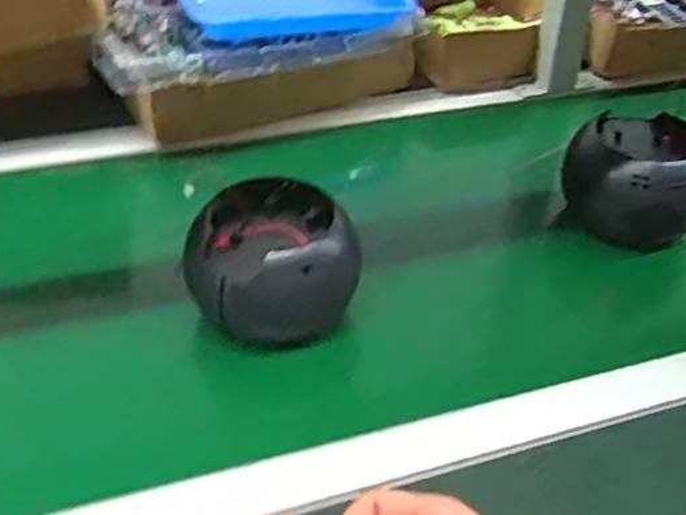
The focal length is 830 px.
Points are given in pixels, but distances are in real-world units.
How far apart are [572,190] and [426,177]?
25.7 cm

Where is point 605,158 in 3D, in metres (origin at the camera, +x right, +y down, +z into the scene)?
(0.226, -0.085, 0.708)

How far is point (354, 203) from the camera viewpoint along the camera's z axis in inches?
39.26

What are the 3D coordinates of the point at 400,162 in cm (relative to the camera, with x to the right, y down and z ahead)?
(6.8, -11.3, 99.1)

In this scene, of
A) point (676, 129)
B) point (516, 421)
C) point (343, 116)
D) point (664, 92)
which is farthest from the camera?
point (664, 92)

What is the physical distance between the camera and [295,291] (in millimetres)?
613

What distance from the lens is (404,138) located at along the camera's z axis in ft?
3.243

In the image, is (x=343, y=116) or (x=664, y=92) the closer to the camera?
(x=343, y=116)

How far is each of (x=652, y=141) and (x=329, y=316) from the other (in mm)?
347

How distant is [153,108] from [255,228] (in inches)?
10.34

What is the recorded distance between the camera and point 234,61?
83.4 cm

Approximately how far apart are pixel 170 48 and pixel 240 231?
0.317 meters

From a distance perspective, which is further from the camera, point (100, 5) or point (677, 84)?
point (677, 84)

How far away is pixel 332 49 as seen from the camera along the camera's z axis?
0.887 m

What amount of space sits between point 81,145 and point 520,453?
0.536 metres

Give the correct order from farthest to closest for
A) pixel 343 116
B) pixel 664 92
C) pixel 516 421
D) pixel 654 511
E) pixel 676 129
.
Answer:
pixel 664 92, pixel 343 116, pixel 676 129, pixel 516 421, pixel 654 511

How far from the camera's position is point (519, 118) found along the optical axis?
0.999 m

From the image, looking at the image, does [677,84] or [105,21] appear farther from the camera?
[677,84]

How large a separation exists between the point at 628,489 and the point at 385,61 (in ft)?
1.859

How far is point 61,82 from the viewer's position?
0.845m

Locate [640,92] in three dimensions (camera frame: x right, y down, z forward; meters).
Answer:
(0.377, -0.209, 1.041)

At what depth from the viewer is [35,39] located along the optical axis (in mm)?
793

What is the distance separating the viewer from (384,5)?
3.108 ft
